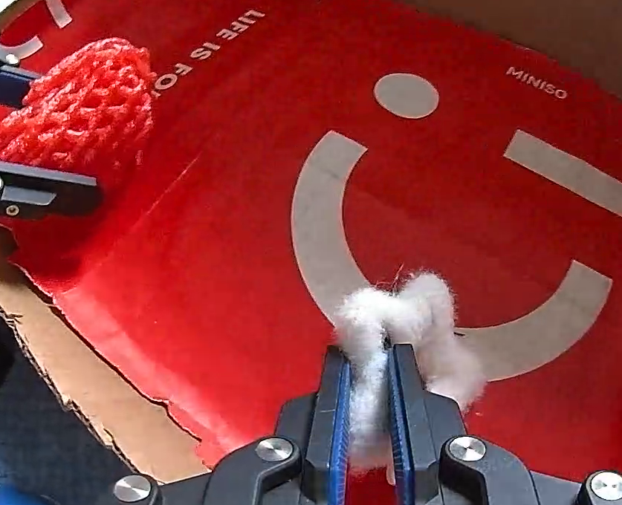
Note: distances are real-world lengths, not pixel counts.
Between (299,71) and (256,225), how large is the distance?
9.5cm

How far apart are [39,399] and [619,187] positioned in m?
0.27

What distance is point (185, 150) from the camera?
0.20 metres

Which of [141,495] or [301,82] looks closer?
[141,495]

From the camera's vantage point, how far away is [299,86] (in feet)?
0.73

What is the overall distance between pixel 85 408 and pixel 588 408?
6.40 inches

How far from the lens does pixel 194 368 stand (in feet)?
0.51

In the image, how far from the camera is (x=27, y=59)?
0.22 meters

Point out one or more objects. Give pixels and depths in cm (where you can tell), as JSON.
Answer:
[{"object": "white fluffy tuft", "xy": [420, 304], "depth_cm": 12.3}, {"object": "red net", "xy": [86, 110]}]

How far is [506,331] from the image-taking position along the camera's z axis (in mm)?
153

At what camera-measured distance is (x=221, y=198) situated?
0.19 meters

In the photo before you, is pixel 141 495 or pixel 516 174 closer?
pixel 141 495

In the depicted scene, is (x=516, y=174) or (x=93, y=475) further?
(x=516, y=174)

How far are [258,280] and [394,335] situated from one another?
0.228 feet

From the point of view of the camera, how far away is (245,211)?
0.609ft

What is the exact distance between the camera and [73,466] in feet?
0.48

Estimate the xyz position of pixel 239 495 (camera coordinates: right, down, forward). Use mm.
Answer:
(-12, 39, 66)

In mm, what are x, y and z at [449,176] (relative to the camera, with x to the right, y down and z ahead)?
(59, -33, 188)
